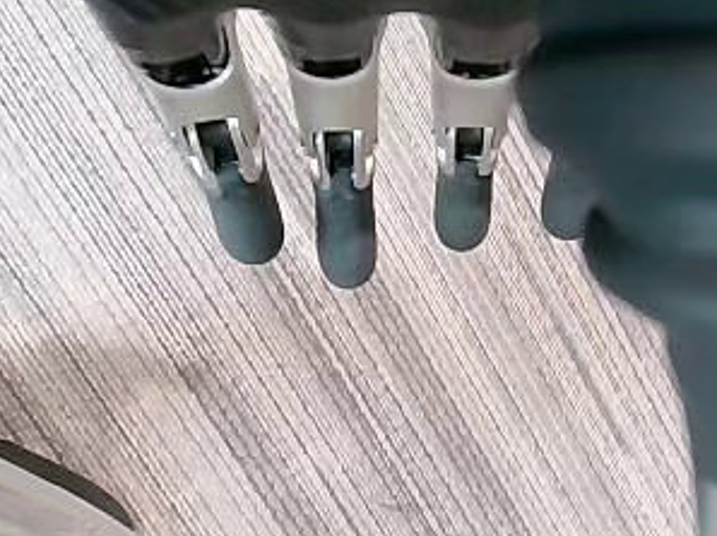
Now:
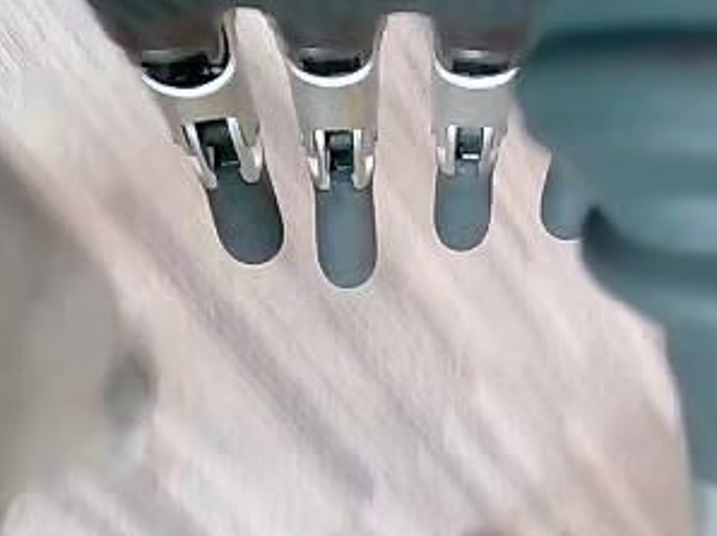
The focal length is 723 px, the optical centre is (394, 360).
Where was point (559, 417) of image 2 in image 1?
out of view
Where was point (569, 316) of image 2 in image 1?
[663, 522]
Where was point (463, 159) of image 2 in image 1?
on the gripper
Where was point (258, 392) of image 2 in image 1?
out of view
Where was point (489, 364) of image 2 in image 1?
out of view
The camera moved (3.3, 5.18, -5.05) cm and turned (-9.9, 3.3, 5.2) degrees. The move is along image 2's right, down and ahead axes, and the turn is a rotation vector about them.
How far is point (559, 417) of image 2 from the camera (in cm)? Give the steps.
In image 1: out of view, so can't triangulate
Depth by eye ≈ 69.1 cm
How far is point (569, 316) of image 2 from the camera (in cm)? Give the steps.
In image 1: (663, 522)
Lens distortion: small
With the camera's turn undone = (663, 522) rotated by (9.9, -3.3, -5.2) degrees = (619, 371)
Parallax in y = 371 - 316 = 55 px
Pixels from centre = 371 - 360 = 11 px
Depth = (focal length × move down - pixels from centre × move ahead) / parallax = (723 × 5.18 - 11 × (-5.05)) / 55 = (3745.14 - (-55.55)) / 55 = 3800.69 / 55 = 69.1 cm
